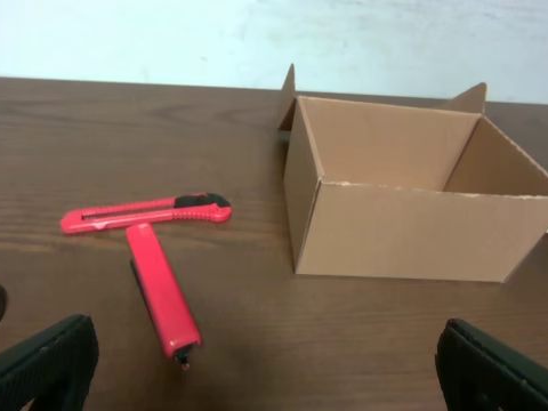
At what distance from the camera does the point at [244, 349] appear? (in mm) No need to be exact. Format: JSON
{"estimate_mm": 254}
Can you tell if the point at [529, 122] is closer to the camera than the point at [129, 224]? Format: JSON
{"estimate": false}
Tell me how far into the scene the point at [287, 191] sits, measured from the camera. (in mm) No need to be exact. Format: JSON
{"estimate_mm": 378}
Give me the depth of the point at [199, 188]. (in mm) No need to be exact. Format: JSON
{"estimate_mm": 387}
